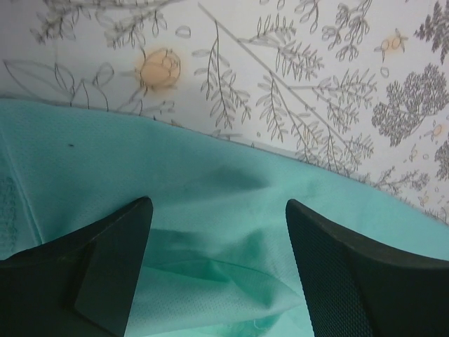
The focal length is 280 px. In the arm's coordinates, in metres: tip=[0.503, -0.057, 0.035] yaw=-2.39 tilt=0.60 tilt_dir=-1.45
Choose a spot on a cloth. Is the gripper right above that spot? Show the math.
Cloth: at (219, 275)
Spot straight below the gripper: (209, 195)
Error right in the image ≈ 0.003 m
Error up in the image ≈ -0.054 m
Image right, in the arm's axes = (cos(yaw), sin(yaw)) = (cos(-2.39), sin(-2.39)) = (-0.731, -0.683)
Image up, in the arm's axes = (-sin(yaw), cos(yaw)) = (0.683, -0.731)
Move = error right · image right + error up · image up = 0.003 · (-0.731, -0.683) + (-0.054) · (0.683, -0.731) = (-0.039, 0.037) m
New position = tip + move = (0.503, -0.057) + (-0.039, 0.037) = (0.464, -0.020) m
Distance to move = √((-0.039)² + 0.037²) = 0.054 m
Lined up (within 0.02 m)? 0.054 ≥ 0.02, so no
